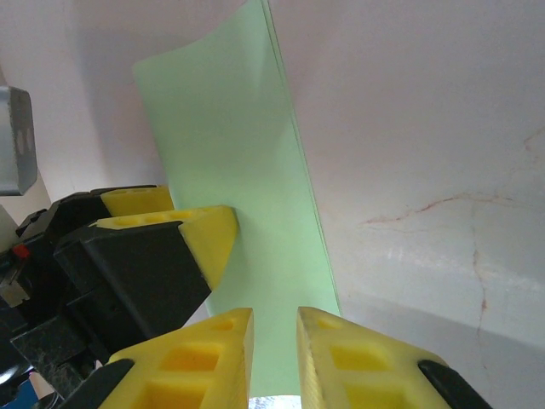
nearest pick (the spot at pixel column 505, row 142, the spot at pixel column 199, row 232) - the spot at pixel column 505, row 142
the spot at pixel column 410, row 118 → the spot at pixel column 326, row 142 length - 3 centimetres
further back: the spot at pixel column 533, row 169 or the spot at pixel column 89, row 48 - the spot at pixel column 89, row 48
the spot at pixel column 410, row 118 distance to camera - 10 centimetres
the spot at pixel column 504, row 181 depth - 9 centimetres
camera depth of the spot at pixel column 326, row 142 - 13 centimetres
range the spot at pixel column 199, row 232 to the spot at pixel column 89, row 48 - 20 centimetres
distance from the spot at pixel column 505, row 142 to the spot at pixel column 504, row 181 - 1 centimetre
